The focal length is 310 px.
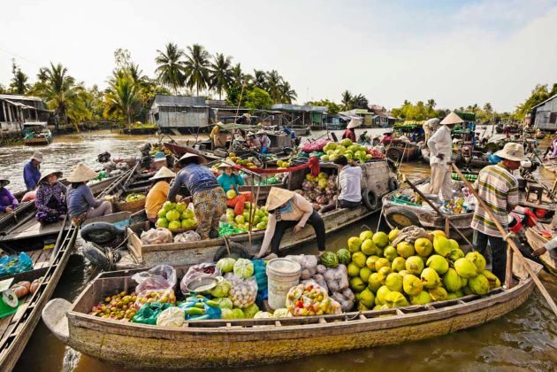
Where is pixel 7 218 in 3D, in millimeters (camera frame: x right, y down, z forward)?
(-5146, 613, 5801)

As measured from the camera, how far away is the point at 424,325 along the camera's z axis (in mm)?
3197

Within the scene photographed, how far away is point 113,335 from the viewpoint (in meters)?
2.80

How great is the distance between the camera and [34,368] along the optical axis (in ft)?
10.8

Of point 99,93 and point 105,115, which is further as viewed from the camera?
point 99,93

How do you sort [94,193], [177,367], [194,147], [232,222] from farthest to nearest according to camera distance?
1. [194,147]
2. [94,193]
3. [232,222]
4. [177,367]

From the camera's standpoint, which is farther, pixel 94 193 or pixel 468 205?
pixel 94 193

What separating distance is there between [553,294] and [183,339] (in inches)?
201

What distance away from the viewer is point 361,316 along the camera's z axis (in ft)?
10.2

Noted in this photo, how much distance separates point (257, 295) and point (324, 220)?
259 cm

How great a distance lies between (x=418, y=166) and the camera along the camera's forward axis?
17.3 meters

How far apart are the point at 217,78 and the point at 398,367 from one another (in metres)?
41.4

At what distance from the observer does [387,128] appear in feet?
185

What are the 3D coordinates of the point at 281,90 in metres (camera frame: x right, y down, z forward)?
(0.52, -16.12, 51.81)

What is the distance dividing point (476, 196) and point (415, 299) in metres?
1.44

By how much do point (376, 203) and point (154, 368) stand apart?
236 inches

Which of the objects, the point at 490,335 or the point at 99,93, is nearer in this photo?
the point at 490,335

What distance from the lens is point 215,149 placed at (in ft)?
45.4

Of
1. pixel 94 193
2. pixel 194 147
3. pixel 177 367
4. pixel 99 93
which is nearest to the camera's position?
pixel 177 367

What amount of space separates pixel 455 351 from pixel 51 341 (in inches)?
186

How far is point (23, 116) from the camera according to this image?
30625 millimetres

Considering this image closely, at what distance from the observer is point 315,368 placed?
10.3 feet

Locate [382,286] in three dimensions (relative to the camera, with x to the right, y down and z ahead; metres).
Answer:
(1.18, 1.14, 3.47)
